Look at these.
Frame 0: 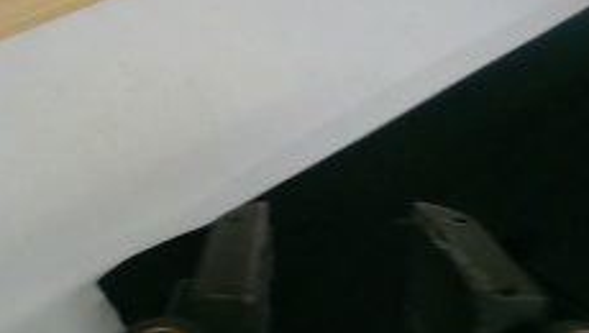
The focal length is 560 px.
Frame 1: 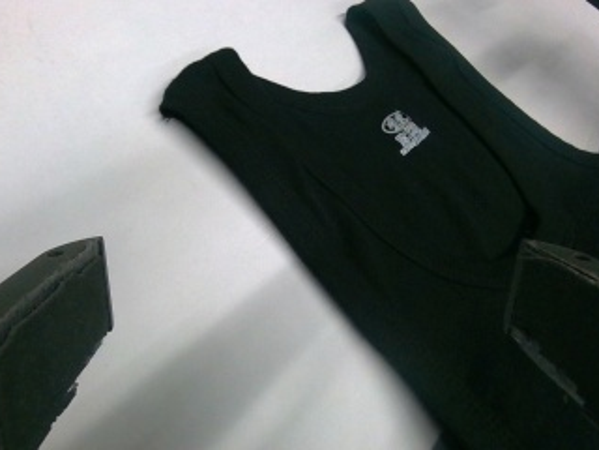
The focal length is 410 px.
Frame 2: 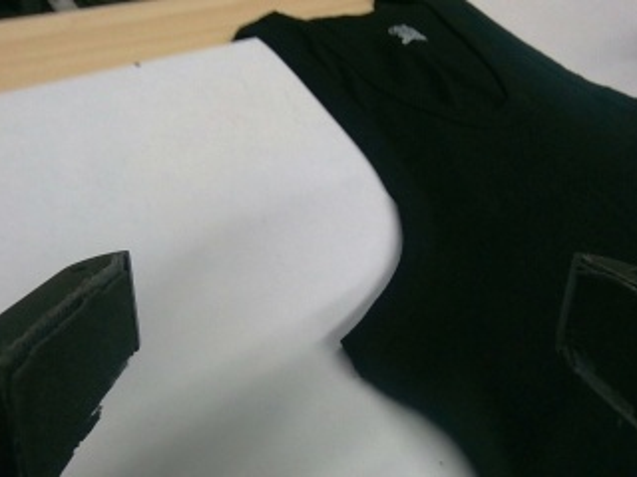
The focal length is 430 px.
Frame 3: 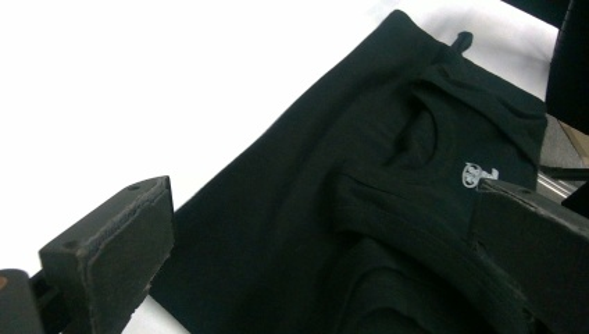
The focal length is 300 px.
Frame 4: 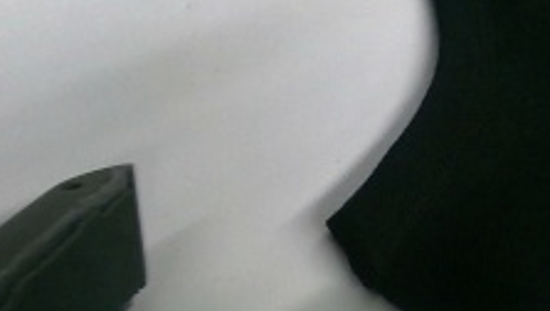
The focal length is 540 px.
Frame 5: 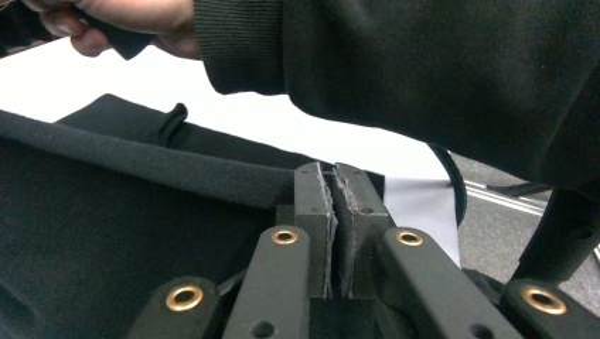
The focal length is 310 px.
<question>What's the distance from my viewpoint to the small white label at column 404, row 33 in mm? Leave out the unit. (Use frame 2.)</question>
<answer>320</answer>
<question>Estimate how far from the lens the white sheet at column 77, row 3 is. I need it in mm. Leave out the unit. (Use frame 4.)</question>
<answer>136</answer>
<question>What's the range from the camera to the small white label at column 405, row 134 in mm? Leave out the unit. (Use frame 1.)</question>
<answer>228</answer>
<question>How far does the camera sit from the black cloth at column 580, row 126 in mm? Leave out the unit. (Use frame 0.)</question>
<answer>240</answer>
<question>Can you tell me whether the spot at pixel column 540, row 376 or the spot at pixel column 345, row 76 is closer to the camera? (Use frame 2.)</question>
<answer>spot at pixel column 540, row 376</answer>
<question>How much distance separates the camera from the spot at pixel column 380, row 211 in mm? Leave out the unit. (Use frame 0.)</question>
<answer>203</answer>
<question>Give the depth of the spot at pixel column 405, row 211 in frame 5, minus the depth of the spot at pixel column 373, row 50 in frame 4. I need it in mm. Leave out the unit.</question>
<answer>123</answer>
